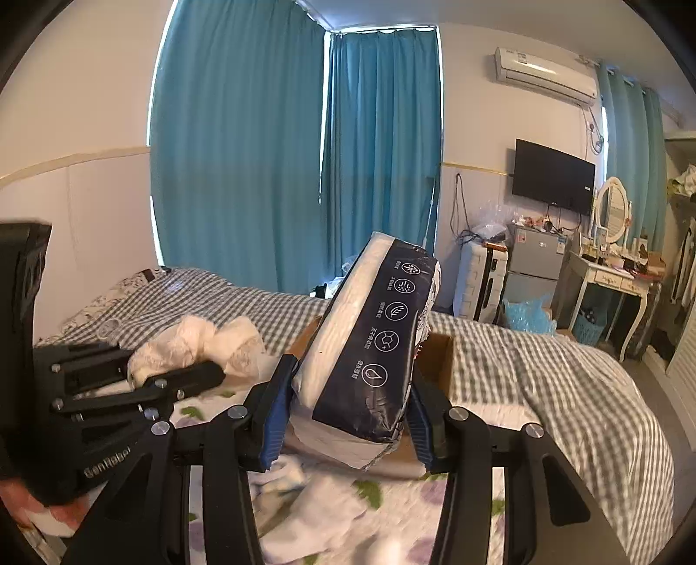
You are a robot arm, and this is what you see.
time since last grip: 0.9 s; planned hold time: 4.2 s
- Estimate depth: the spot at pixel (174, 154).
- I'd say 81 cm.
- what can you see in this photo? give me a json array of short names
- ["robot gripper", "plastic-wrapped pack", "cardboard box", "bed", "curtains", "air conditioner", "tv", "small fridge", "suitcase", "dressing table", "oval mirror"]
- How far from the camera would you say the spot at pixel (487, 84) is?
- It's 137 cm away.
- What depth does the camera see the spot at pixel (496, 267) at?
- Roughly 151 cm from the viewpoint.
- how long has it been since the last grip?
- it's been 0.9 s since the last grip.
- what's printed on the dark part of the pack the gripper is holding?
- it has a row of white circle icons with small writing next to them.
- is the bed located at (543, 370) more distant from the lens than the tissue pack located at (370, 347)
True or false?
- true
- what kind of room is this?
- it looks like a bedroom, with a bed, curtains and a dressing table.
